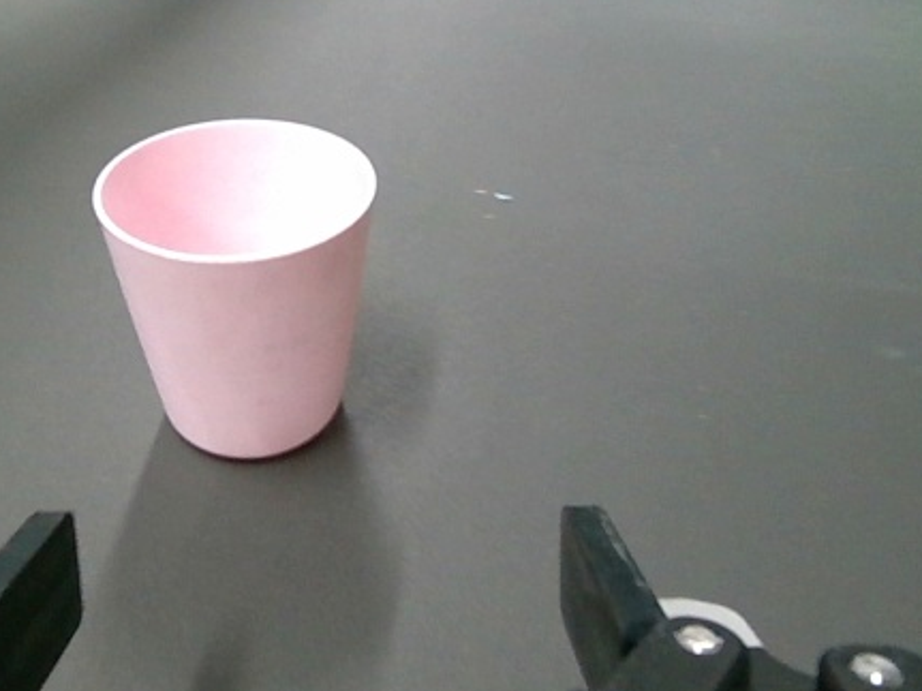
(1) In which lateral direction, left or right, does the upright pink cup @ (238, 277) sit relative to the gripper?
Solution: Left
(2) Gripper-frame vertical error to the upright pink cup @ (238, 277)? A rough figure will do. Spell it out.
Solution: Up by fifty-three millimetres
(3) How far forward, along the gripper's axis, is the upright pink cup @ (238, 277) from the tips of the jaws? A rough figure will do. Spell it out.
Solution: Forty-three millimetres
